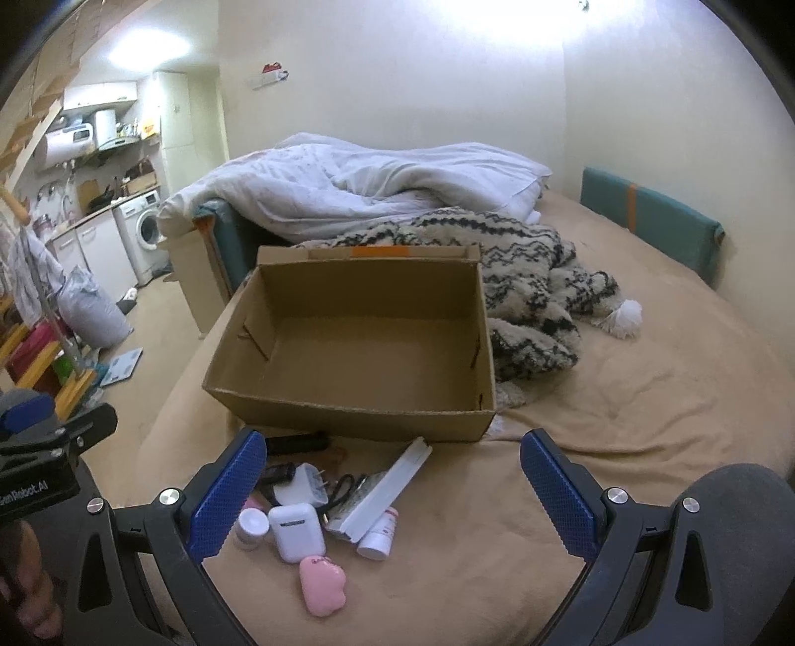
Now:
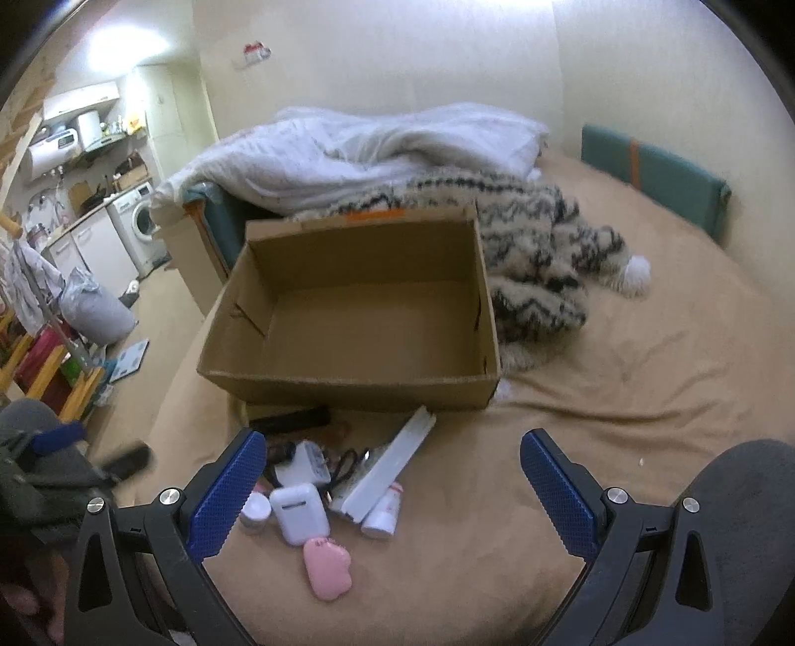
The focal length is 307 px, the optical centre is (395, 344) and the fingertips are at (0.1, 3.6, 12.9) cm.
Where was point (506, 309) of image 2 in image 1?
[502, 348]
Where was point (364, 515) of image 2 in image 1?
[361, 536]
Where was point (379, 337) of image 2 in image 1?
[379, 369]
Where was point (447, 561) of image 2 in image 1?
[439, 582]
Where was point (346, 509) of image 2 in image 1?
[344, 529]
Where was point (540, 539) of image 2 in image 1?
[527, 562]
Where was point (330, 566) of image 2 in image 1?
[326, 583]
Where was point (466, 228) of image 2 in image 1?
[469, 270]
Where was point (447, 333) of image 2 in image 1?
[445, 368]
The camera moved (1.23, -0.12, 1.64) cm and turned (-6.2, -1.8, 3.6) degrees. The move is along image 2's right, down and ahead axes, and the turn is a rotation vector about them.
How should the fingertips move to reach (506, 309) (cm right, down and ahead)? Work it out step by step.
Match in image 1: (502, 348)
Lens distortion: small
Corrected for the turn = (502, 348) rotated by (6.2, 1.8, -3.6) degrees = (513, 307)
Parallax in x = 513 - 506 = 7 px, too small to triangulate
Depth by eye ~ 33.5 cm
Right of the camera ~ 12.8 cm
Down from the camera ~ -4.0 cm
Offset = (right, down, depth) - fingertips = (12.8, -4.0, 33.5) - (0.1, 3.6, 12.9) = (12.7, -7.6, 20.6) cm
Between the fingers? no
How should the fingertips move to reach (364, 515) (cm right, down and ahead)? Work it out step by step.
Match in image 1: (361, 536)
Lens distortion: too large to triangulate
Depth by eye ~ 21.2 cm
Right of the camera ~ -2.4 cm
Down from the camera ~ 13.4 cm
Offset = (right, down, depth) - fingertips = (-2.4, 13.4, 21.2) - (0.1, 3.6, 12.9) = (-2.5, 9.8, 8.3) cm
Between the fingers? no
